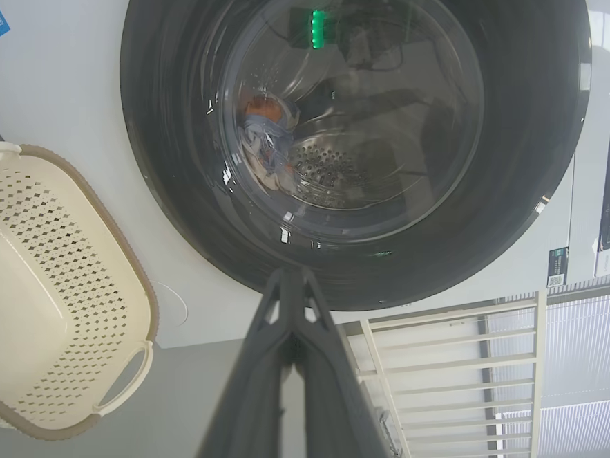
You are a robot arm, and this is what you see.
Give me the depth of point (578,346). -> approx. 61.2 in
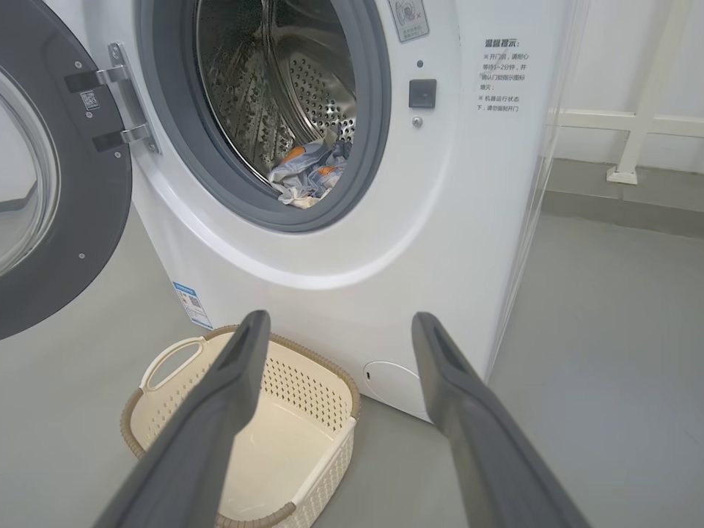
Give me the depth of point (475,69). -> approx. 10.3 in
